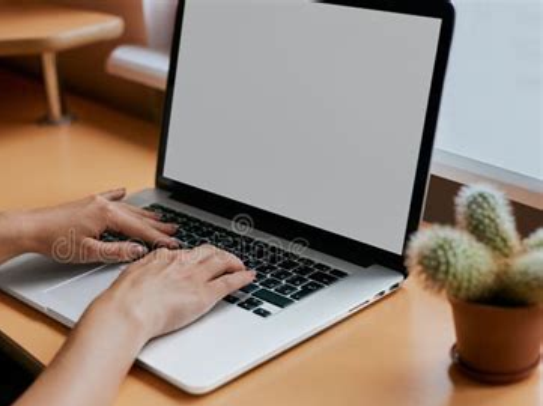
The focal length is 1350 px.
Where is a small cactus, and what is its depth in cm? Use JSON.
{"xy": [453, 263], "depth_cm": 107.9}
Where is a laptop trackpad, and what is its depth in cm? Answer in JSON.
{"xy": [80, 292], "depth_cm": 131.2}
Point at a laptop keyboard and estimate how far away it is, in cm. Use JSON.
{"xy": [256, 256], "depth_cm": 134.5}
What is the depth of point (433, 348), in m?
1.21
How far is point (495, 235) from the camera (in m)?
1.12
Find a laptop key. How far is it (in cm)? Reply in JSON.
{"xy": [273, 298], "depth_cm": 126.3}
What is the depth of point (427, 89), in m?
1.24
